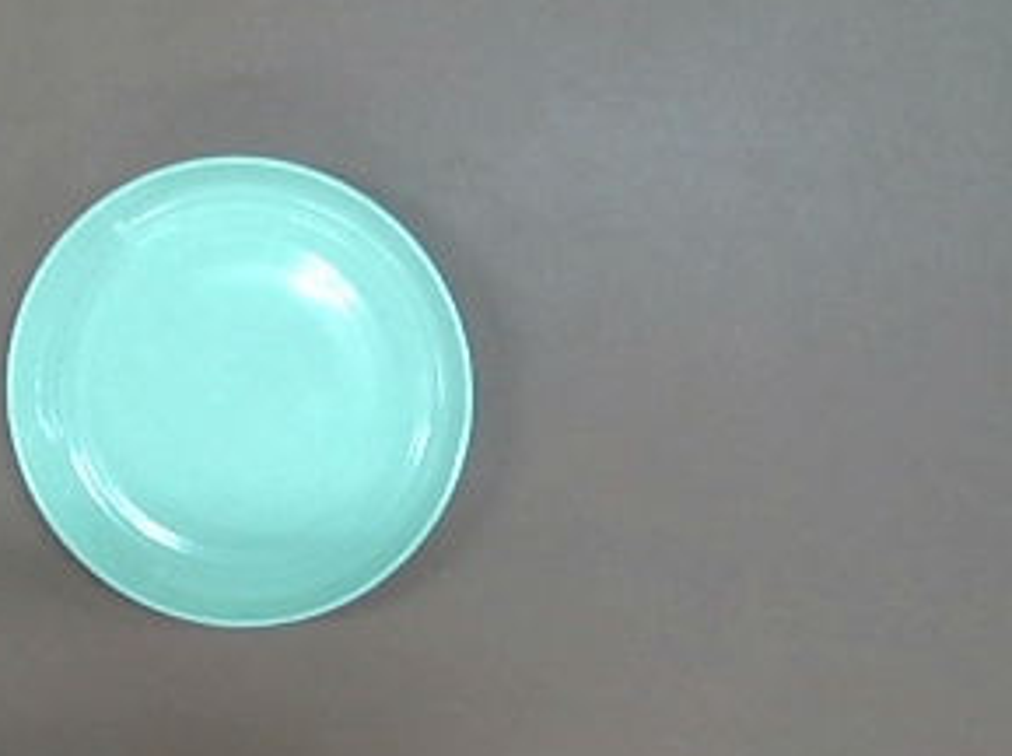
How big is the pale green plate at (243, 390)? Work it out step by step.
Actual size ~ 19.8 cm
Opposite edges: (239, 159), (239, 628)
Size in the image = 628 - 159 = 469 px
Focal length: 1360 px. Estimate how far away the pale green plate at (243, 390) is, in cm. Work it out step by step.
Depth = focal length * actual size / size in the image = 1360 * 19.8 / 469 = 57.4 cm
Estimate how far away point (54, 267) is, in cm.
56.8
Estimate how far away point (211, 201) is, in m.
0.572
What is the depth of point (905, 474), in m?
0.596
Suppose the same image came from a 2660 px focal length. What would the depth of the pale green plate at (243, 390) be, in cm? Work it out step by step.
Depth = focal length * actual size / size in the image = 2660 * 19.8 / 469 = 112.3 cm
